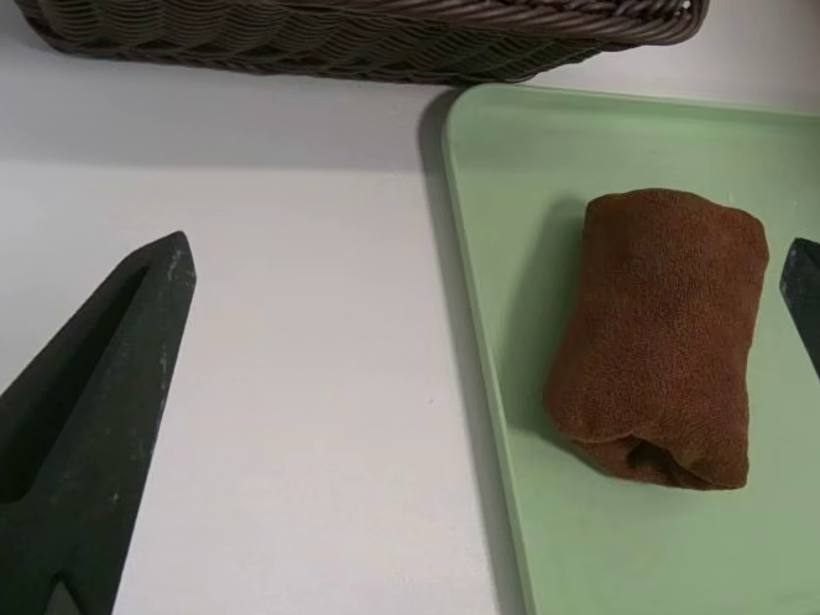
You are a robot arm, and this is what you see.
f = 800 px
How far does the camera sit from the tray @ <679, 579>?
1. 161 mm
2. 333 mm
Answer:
2.
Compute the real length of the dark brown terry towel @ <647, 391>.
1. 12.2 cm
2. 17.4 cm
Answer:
1.
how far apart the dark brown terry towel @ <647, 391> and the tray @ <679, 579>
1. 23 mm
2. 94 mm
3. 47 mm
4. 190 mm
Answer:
2.
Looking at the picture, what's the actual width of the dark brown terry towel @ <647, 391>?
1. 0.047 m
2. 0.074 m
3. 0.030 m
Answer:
2.
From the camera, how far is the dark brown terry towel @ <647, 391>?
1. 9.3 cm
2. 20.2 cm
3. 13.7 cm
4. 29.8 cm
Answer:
4.
